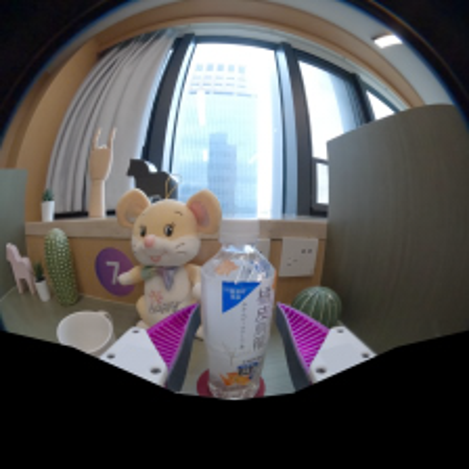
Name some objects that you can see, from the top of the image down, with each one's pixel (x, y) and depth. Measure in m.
1. wooden hand model: [101, 158]; 0.386 m
2. black horse figurine: [151, 183]; 0.393 m
3. plush mouse toy: [166, 233]; 0.262 m
4. white wall socket: [262, 243]; 0.375 m
5. white wall socket: [298, 256]; 0.395 m
6. clear plastic bottle: [237, 283]; 0.123 m
7. round green cactus: [321, 304]; 0.274 m

